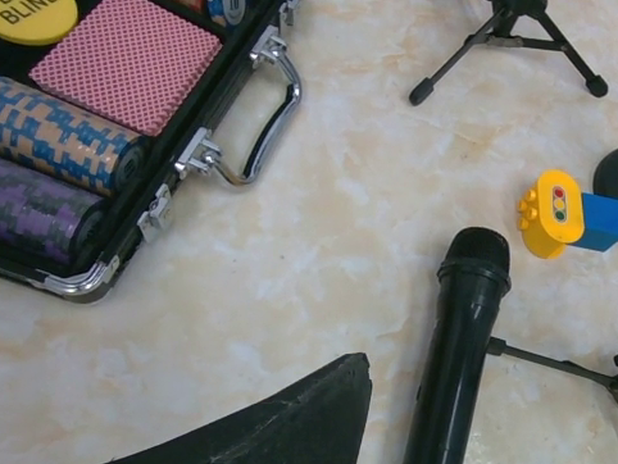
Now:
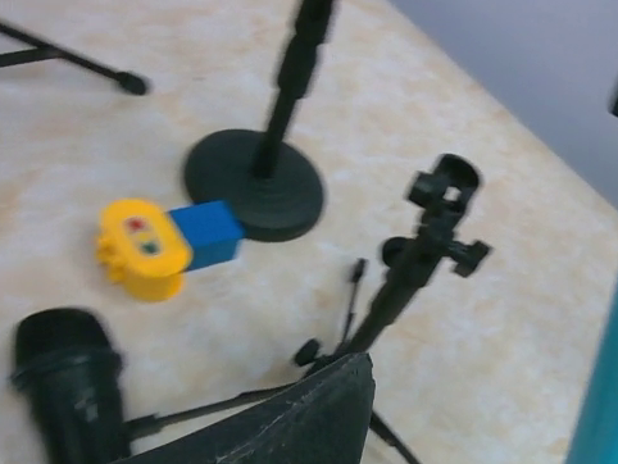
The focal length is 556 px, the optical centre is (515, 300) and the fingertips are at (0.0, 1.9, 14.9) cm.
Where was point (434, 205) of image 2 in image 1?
out of view
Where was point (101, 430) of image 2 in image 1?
[476, 331]
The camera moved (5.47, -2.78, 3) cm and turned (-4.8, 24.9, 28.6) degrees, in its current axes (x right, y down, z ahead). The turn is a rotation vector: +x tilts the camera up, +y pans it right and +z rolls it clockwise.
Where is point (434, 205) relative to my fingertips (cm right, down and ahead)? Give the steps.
Same point in image 1: out of view, so can't triangulate
Estimated depth ≈ 28.2 cm
Right of the camera = (x − centre x) × depth / focal length = (434 − 515) × 28.2 / 556 = -4.1 cm
Down from the camera = (y − centre y) × depth / focal length = (205 − 300) × 28.2 / 556 = -4.8 cm
From the fingertips = (right, down, depth) − fingertips = (-4.1, -4.8, 28.2) − (0.0, 1.9, 14.9) = (-4.1, -6.7, 13.3) cm
Would the fingertips close on that exact spot? no
